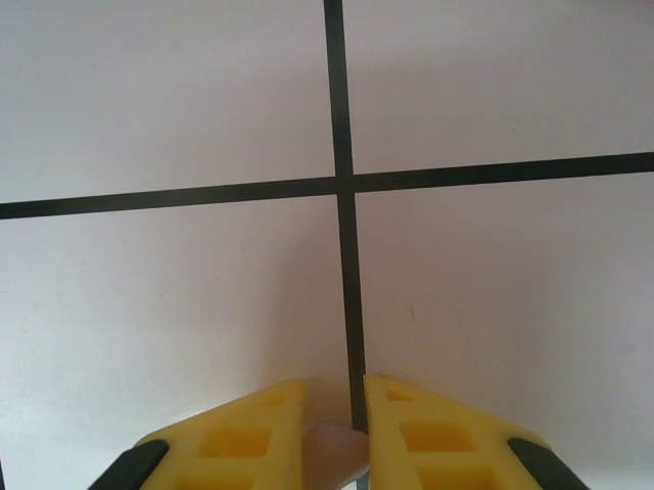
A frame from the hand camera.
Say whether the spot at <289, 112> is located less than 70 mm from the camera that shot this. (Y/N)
N

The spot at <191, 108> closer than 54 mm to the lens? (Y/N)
N

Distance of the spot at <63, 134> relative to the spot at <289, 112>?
About 55 mm apart.

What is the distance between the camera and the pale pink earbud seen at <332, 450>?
Its depth is about 91 mm.

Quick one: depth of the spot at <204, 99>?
Looks like 90 mm.

